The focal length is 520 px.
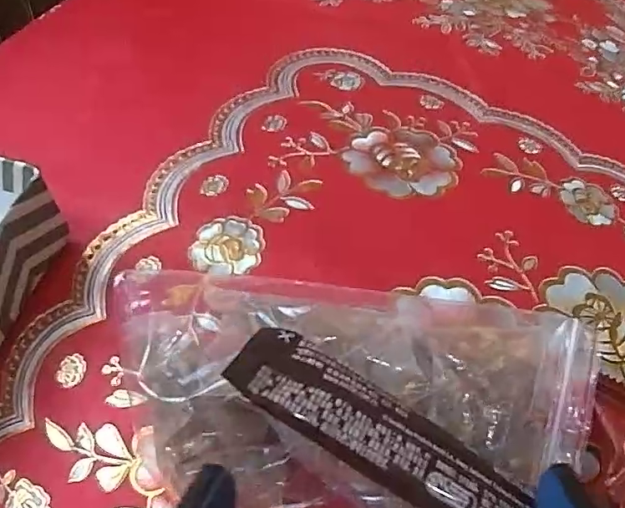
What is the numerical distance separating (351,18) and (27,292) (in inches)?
9.15

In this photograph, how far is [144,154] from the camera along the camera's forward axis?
0.218 meters

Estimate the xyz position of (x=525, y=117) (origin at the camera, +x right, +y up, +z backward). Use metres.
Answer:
(0.105, 0.073, -0.240)

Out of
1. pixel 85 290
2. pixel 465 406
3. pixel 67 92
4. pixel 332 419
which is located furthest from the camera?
pixel 67 92

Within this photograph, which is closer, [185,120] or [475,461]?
[475,461]

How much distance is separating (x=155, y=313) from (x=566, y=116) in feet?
0.738

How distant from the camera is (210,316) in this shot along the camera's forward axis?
13.7 cm

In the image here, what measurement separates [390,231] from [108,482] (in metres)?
0.132

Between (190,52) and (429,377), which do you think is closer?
(429,377)

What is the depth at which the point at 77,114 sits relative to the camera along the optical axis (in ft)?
0.785

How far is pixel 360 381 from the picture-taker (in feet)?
0.373

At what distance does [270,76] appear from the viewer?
0.252 meters

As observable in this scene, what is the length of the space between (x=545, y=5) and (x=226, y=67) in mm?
245

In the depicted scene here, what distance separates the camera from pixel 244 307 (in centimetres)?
13.8

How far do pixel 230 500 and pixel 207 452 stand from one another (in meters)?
0.030

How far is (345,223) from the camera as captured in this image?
0.637 ft

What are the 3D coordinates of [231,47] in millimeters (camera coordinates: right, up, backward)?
(-48, 117, -271)

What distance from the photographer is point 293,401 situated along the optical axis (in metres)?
0.103

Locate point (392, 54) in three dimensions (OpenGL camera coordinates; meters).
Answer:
(0.040, 0.111, -0.267)

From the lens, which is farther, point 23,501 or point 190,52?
point 190,52

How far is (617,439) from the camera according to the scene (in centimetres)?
12.5

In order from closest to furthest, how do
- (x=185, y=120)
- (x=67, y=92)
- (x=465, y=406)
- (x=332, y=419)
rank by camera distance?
1. (x=332, y=419)
2. (x=465, y=406)
3. (x=185, y=120)
4. (x=67, y=92)

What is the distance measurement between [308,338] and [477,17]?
0.269 meters
